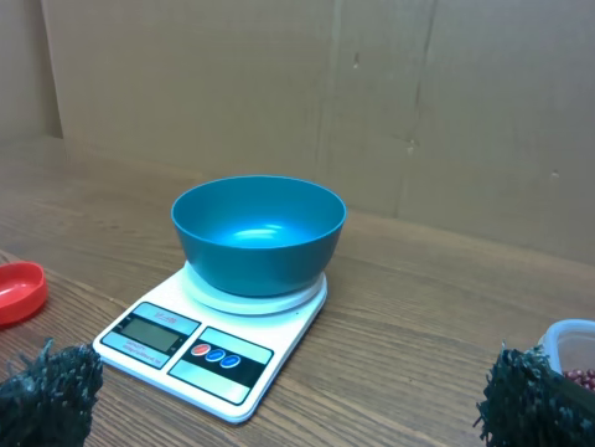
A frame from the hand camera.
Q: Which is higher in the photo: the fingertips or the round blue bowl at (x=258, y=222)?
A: The round blue bowl at (x=258, y=222)
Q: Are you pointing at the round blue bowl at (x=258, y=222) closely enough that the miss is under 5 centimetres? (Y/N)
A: N
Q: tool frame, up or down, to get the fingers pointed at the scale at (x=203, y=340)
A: Down
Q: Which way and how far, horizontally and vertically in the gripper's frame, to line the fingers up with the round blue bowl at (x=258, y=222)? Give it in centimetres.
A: Left: 4.8 centimetres; down: 12.5 centimetres
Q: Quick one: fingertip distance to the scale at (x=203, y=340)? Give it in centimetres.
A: 26.4 centimetres
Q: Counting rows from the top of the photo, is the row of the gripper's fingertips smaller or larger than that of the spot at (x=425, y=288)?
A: Larger
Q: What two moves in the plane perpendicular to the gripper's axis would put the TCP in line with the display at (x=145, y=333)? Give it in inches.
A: Left: 5.2 inches; down: 6.3 inches
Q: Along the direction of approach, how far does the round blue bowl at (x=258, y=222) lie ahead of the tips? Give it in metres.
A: 0.354 metres
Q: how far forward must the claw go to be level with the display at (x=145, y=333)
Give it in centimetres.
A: 20.1 centimetres
